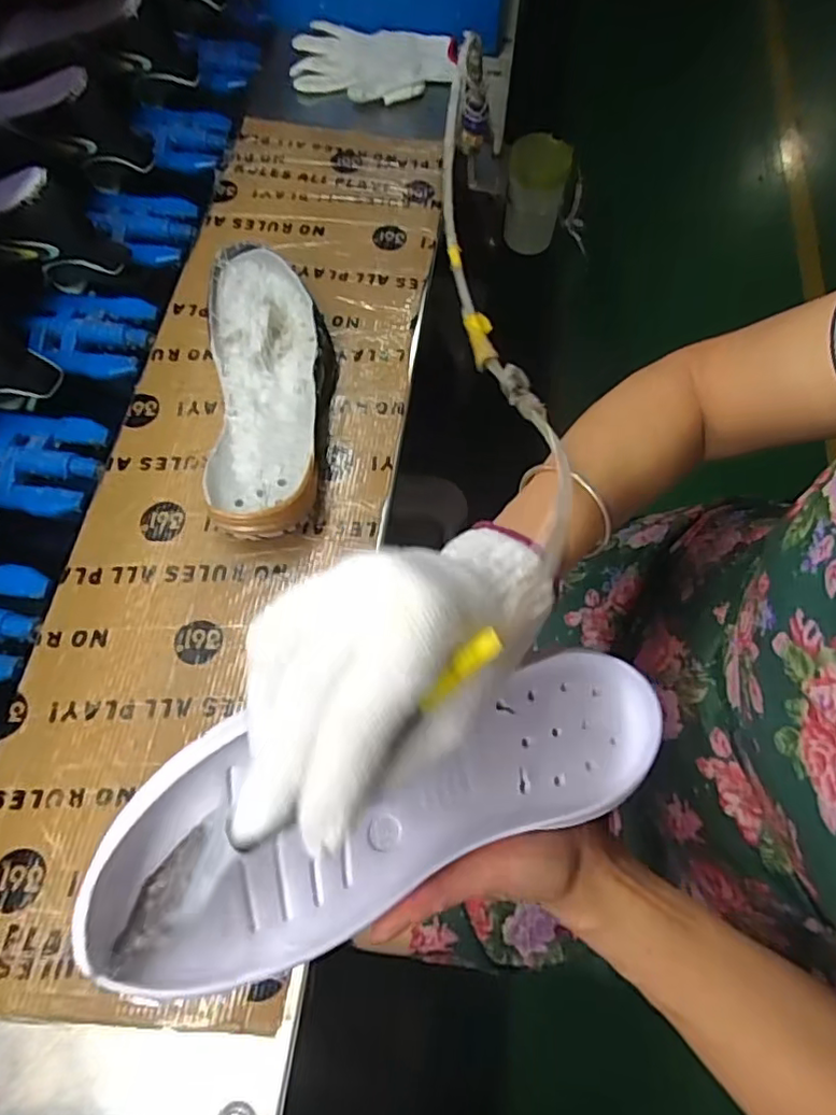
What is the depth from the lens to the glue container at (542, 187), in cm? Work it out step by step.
Opposite edges: (546, 133), (521, 255)
Physical span across the line of sight ≈ 16.2 cm
Apparent span = √((546 − 521)² + (255 − 133)²) = 125 px
Focal length ≈ 630 px
Distance = focal length × physical span ÷ apparent span = 630 × 16.2 ÷ 125 = 81.6 cm
